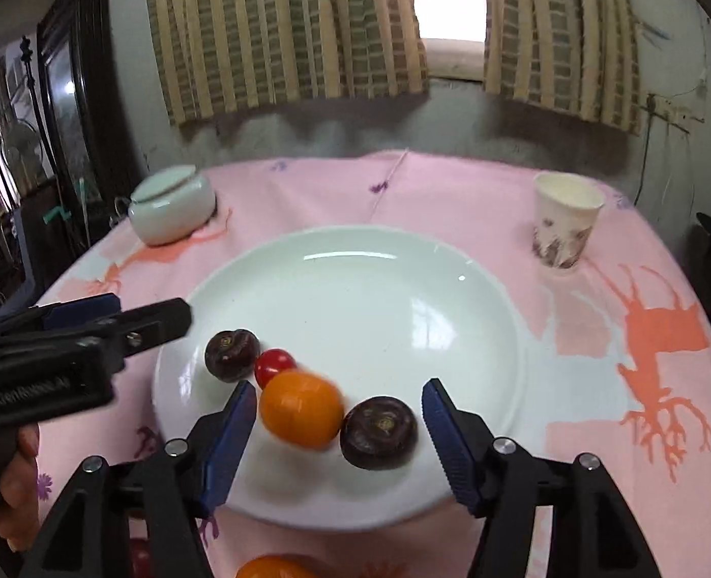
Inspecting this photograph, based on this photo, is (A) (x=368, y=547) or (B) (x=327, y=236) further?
(B) (x=327, y=236)

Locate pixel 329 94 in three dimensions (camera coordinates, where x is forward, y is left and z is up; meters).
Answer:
(0.668, 0.059, 0.483)

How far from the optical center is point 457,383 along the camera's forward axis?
0.618 ft

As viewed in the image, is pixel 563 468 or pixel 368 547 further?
pixel 368 547

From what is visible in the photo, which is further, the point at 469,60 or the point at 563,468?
the point at 469,60

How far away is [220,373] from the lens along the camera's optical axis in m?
0.19

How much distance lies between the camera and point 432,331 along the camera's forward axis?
223 millimetres

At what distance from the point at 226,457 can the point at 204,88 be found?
3.565ft

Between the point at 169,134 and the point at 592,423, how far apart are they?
147.5cm

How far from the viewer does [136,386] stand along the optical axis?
0.673 feet

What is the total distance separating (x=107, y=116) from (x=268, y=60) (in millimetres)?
813

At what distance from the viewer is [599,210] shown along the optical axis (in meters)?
0.20

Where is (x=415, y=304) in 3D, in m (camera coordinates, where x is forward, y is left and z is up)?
(0.245, -0.048, -0.012)

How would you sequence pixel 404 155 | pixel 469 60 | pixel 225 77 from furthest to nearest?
1. pixel 225 77
2. pixel 469 60
3. pixel 404 155

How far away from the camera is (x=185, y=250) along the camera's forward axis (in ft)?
1.15

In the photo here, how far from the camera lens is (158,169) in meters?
1.15

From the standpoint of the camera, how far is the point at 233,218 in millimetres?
387

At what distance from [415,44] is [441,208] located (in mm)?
632

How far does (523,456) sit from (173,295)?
32.4 centimetres

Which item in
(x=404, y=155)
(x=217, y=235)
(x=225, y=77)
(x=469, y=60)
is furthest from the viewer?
(x=225, y=77)

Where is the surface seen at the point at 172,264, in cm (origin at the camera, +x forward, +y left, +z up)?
(33.4, 22.1, 3.2)

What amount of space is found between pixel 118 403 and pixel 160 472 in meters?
0.21

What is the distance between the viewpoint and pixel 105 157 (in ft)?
3.08
